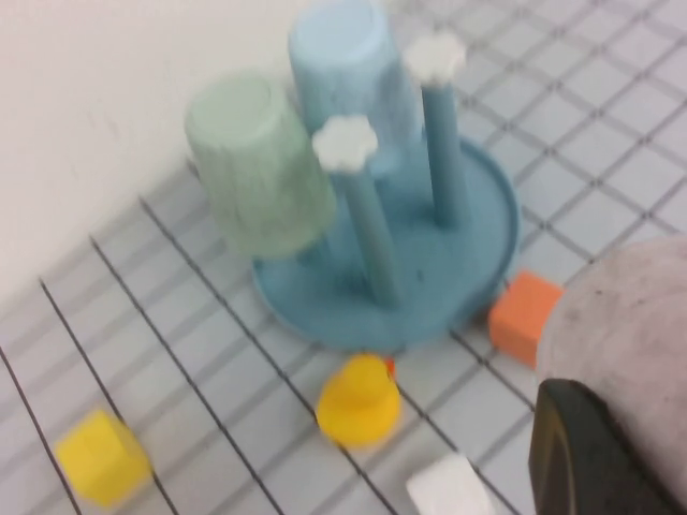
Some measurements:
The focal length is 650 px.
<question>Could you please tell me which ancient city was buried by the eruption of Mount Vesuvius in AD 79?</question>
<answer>Pompeii (along with Herculaneum)</answer>
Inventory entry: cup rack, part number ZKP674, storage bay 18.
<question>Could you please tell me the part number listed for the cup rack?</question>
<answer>The part number listed for the cup rack is ZKP674.</answer>
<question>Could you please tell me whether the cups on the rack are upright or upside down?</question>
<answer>The cups are hanging upside down on the rack.</answer>
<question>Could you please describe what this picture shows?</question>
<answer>The picture shows a blue rack holding a green cup and a blue cup on a tiled surface, with a yellow toy duck, several small coloured cubes and part of a gripper nearby.</answer>
<question>Find the distance between the yellow cube @ <103, 456> and the camera. Use centimetres. Leave out the unit.</question>
<answer>38.3</answer>
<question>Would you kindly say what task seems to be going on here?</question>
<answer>A gripper seems to be working near a cup rack and some small objects, perhaps to pick up or place something, though the exact task isn't clear.</answer>
